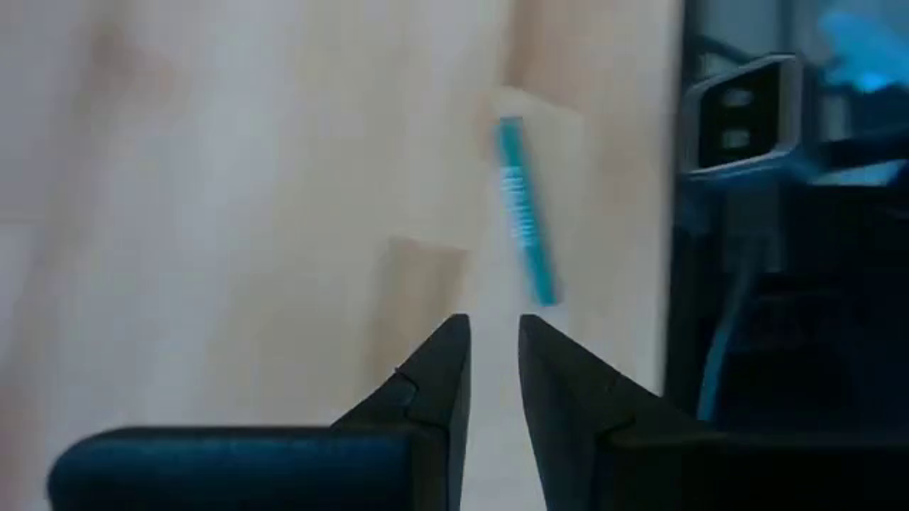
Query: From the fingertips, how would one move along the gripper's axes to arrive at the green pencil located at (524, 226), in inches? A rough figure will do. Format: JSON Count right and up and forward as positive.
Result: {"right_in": 1, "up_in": 0, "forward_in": 3}
